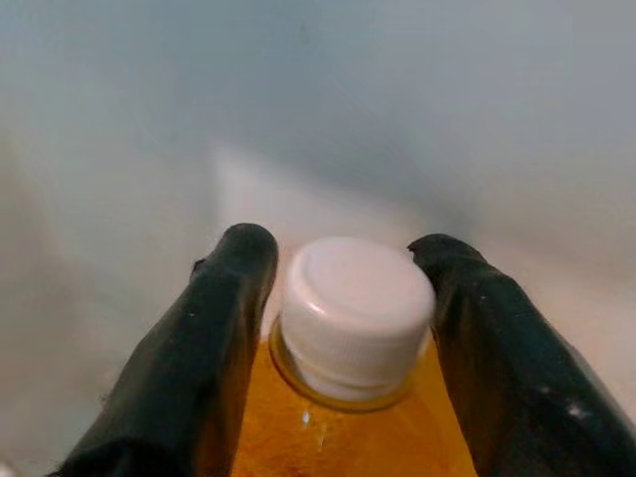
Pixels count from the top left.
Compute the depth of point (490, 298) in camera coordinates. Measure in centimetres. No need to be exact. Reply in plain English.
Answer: 7 cm, roughly.
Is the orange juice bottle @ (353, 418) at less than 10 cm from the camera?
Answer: yes
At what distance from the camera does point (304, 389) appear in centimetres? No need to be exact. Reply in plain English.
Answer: Approximately 8 cm.
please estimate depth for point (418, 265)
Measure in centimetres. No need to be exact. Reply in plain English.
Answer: Approximately 9 cm.
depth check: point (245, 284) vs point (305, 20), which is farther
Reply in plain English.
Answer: Point (305, 20) is deeper.
